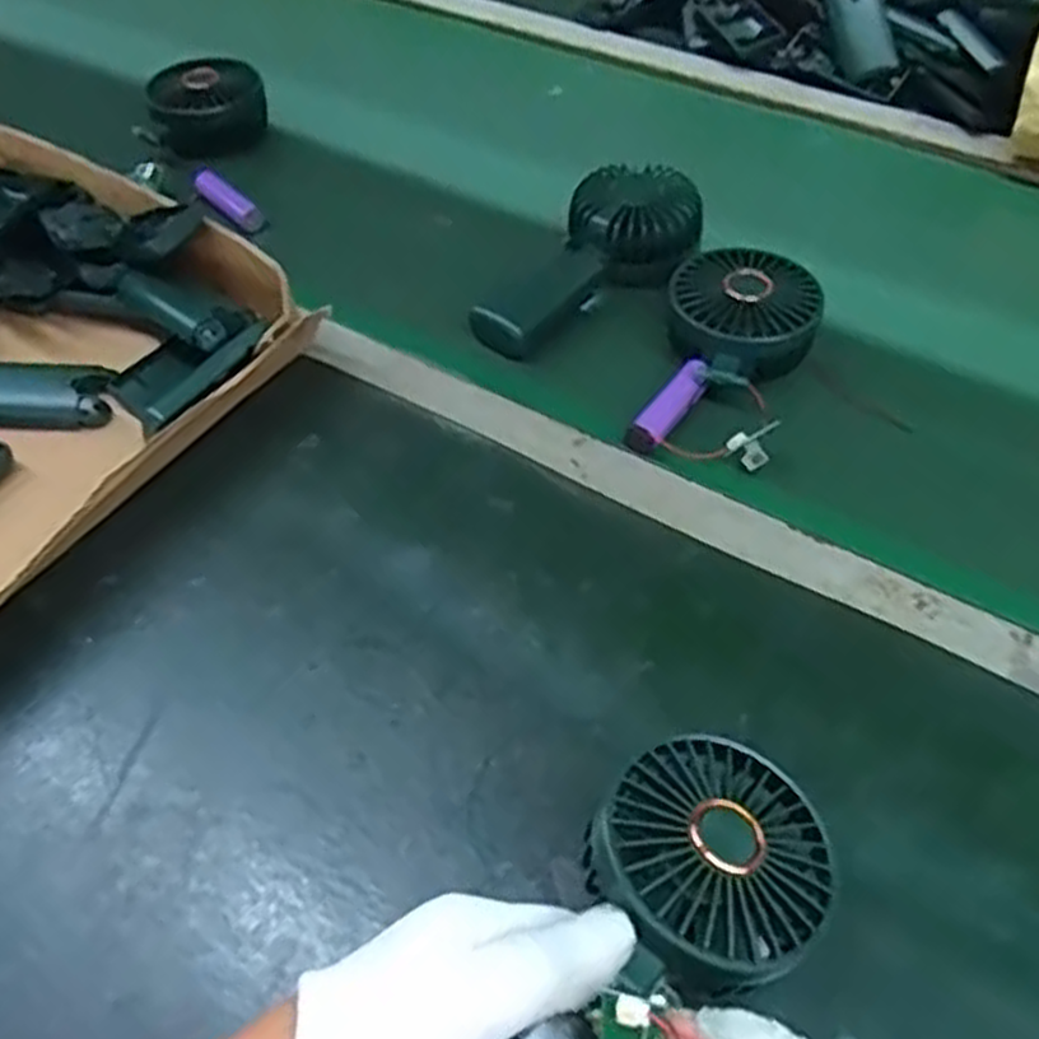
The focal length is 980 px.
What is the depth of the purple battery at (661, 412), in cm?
55.0
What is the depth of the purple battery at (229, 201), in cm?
69.7
